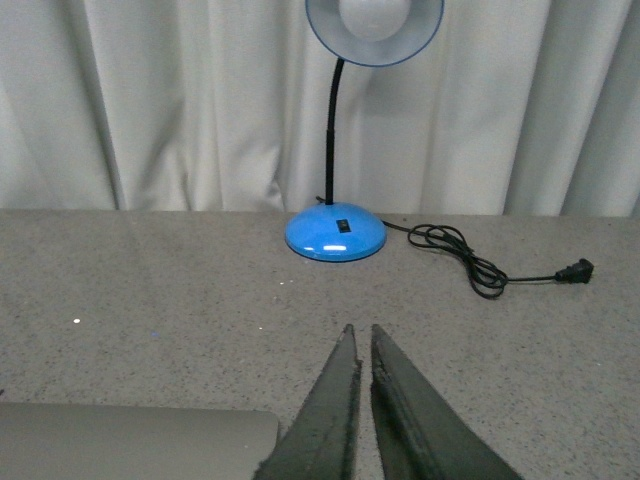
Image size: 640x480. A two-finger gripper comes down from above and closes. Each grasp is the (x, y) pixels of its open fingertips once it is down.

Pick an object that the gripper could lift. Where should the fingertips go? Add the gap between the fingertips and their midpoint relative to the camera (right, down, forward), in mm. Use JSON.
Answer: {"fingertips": [[453, 268], [503, 267]], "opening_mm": 65, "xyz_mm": [203, 30, 511]}

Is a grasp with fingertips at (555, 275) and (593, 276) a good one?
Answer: No

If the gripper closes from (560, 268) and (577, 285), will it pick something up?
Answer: Yes

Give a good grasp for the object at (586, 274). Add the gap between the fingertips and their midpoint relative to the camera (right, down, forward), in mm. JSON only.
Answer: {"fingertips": [[560, 263], [584, 289]], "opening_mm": 56, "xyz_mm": [311, 39, 490]}

